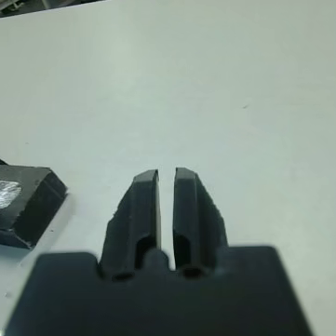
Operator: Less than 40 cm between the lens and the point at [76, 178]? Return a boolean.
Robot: True
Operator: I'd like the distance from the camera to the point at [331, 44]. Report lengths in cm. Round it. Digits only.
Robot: 29
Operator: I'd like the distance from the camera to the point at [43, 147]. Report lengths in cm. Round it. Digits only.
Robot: 27
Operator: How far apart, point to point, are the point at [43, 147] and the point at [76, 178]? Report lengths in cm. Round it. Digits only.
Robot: 7
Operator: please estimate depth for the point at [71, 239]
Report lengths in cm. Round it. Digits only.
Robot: 19
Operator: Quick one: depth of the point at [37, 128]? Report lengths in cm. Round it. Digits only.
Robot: 30
